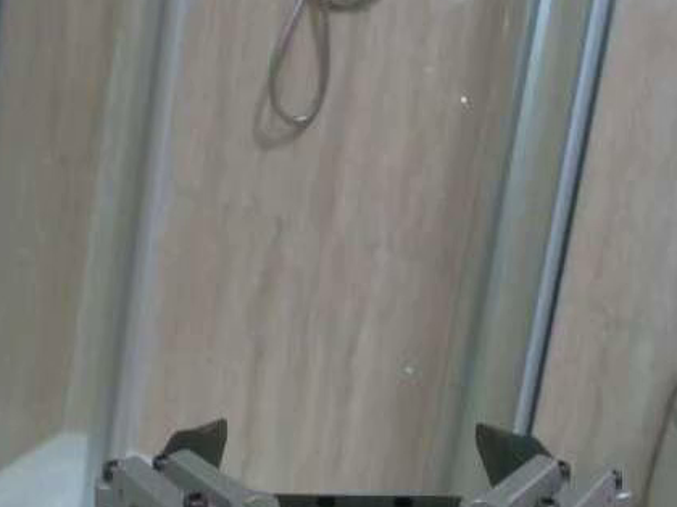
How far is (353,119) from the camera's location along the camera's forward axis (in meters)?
1.107

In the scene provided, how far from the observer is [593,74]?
0.697 meters

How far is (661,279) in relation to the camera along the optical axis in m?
1.094

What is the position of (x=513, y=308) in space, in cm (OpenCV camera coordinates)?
(36.6, 8.5, 110.3)

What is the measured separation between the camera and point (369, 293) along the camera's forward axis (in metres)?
1.112

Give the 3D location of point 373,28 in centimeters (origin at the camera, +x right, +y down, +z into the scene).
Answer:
(7.3, -35.5, 110.3)

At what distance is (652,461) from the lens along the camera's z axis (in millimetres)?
1096

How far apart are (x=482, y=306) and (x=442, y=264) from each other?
0.349 feet

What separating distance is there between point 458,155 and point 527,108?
6.04 inches

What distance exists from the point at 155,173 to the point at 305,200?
0.755 m

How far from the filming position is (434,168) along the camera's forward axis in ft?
3.625

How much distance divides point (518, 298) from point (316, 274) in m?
0.424

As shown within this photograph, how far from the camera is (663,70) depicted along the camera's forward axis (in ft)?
3.566

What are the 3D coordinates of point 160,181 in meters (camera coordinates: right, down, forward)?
(-0.139, -0.043, 0.407)

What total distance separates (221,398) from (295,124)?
1.535ft

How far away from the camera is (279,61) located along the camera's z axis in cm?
110.8

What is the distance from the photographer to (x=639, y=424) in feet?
3.608

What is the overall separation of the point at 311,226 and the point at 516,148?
0.438 meters
